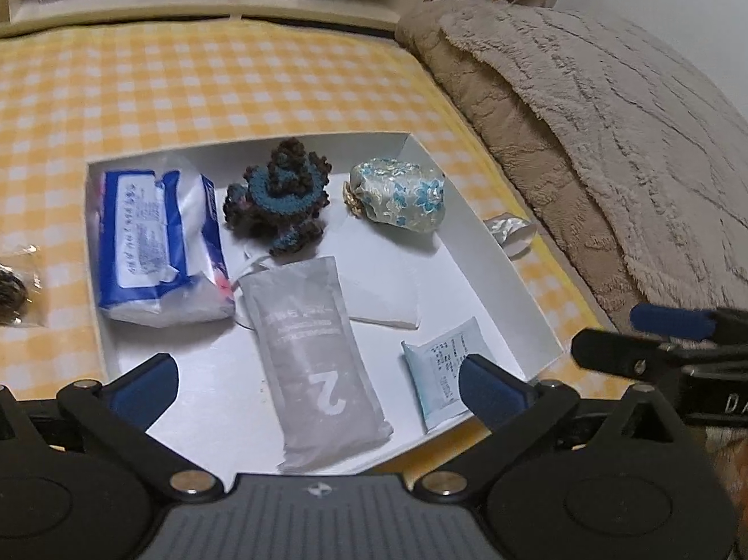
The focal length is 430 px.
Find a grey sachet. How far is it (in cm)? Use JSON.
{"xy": [320, 367], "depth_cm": 27.3}
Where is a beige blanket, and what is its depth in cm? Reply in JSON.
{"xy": [606, 139], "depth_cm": 42.3}
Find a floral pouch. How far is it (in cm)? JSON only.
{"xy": [400, 196], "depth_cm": 36.4}
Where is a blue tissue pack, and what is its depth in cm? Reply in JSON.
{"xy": [154, 236], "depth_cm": 26.7}
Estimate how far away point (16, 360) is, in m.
0.239
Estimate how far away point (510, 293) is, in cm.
34.8
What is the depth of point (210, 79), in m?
0.470
